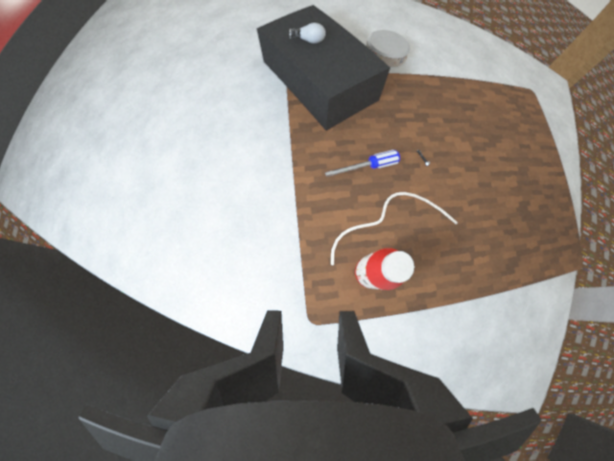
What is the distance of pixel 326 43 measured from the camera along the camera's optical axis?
37.6 cm

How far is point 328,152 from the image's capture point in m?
0.44

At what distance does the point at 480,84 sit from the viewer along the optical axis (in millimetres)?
464

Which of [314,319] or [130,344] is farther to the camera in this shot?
[130,344]

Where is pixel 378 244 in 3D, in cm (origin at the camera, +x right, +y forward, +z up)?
(10.6, 41.1, -2.1)

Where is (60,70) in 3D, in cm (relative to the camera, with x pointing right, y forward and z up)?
(-74.0, 52.3, 47.3)

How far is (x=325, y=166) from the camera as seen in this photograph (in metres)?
0.43

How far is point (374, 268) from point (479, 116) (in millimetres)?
400

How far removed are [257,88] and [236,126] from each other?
8.6cm

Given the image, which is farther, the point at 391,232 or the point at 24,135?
the point at 24,135

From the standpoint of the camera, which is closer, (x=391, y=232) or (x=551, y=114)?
(x=391, y=232)

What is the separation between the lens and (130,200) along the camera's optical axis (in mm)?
437

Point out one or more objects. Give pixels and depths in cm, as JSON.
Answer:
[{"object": "screwdriver", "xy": [371, 162], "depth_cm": 41.6}, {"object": "can", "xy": [389, 47], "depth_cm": 44.2}, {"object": "bottle", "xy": [390, 268], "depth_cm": 26.4}, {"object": "bulb", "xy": [309, 33], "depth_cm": 35.1}, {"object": "bolt", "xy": [423, 157], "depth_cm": 42.7}, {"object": "box", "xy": [323, 66], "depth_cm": 36.7}]

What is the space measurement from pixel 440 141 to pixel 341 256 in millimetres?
268

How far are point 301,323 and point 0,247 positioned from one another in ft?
3.00

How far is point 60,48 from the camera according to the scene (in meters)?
0.53

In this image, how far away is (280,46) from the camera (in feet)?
1.24

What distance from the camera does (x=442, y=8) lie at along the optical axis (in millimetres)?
1639
